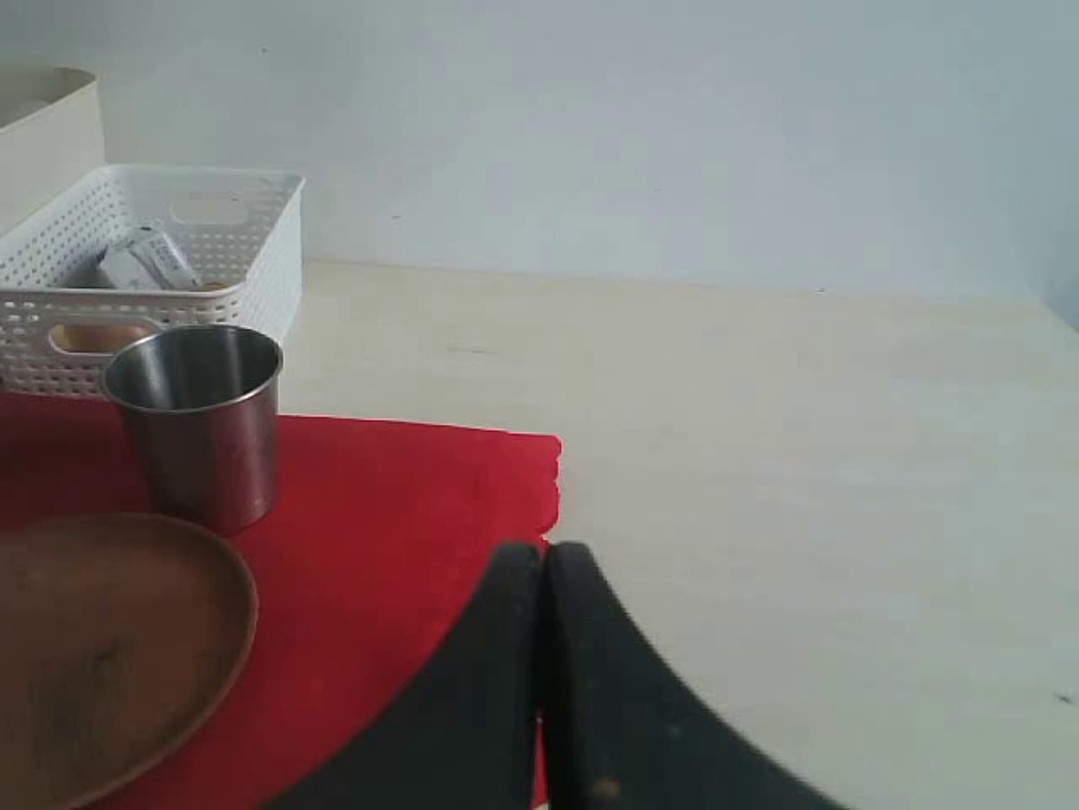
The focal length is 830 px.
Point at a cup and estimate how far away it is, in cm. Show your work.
Location: (193, 388)
Edges: (184, 516), (194, 326)
Size in pixels = √((194 - 184)² + (516 - 326)²) = 190 px
Physical size ≈ 9.3 cm
Distance from the camera = focal length × physical size / size in pixels = 830 × 9.3 / 190 = 40.6 cm
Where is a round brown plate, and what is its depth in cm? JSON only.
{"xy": [128, 611], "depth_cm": 34.8}
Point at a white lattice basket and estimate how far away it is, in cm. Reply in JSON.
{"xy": [230, 218], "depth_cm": 62.6}
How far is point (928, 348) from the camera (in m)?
0.62
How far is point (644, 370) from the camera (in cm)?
57.3
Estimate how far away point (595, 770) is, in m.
0.07
